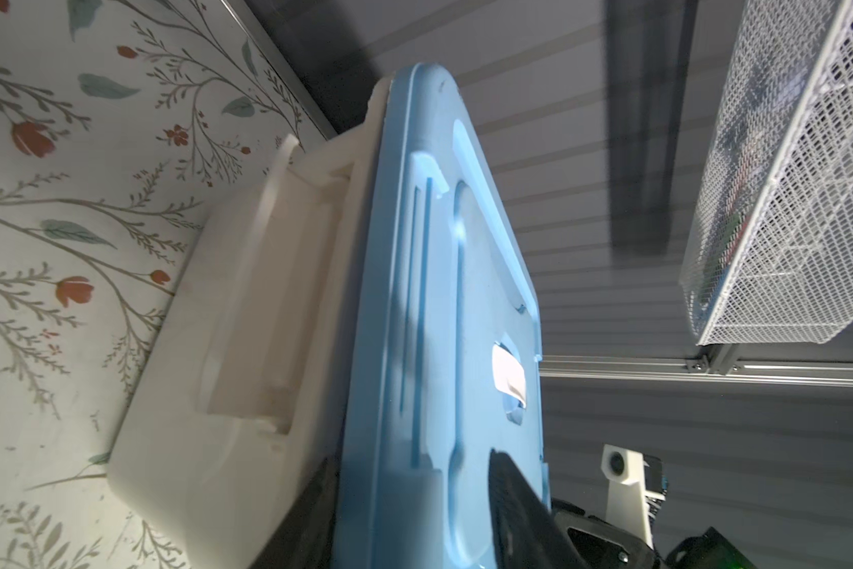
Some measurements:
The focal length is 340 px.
The blue lid at column 447, row 290, left of the hand or right of it?
1) right
2) left
1) right
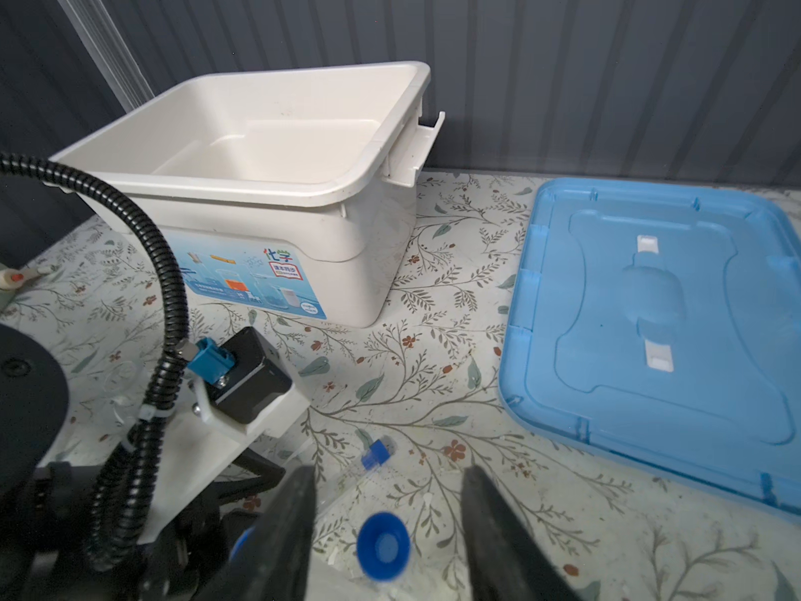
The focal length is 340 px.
The blue lid at column 679, row 359, left of the hand or right of it?
1) right
2) left
1) right
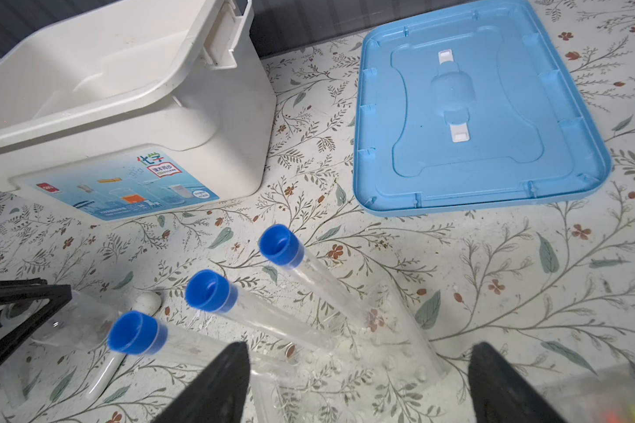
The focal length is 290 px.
The blue lid at column 475, row 133, left of the hand or right of it?
1) left
2) right
2) right
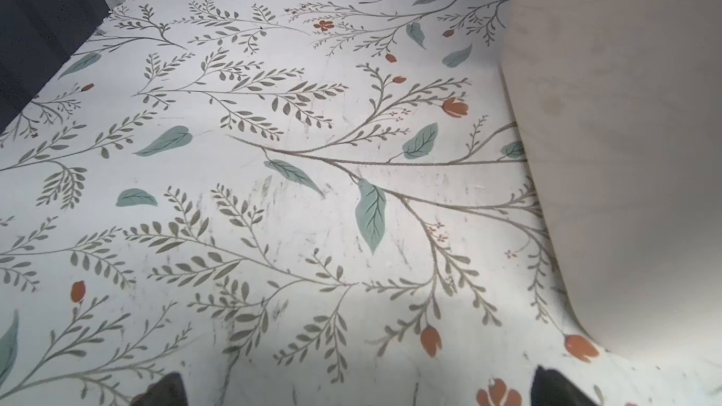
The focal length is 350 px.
The floral table covering at column 252, row 210, left of the hand or right of it?
1) left
2) right
1) left
